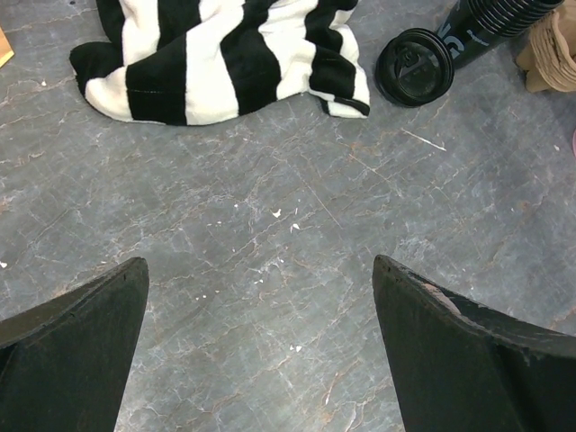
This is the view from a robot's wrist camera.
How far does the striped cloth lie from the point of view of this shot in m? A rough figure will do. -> Looks like 0.38 m.
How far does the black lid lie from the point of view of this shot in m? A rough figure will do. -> Looks like 0.50 m.
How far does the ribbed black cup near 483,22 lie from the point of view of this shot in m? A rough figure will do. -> Looks like 0.46 m.
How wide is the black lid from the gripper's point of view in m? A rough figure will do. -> Probably around 0.10 m.
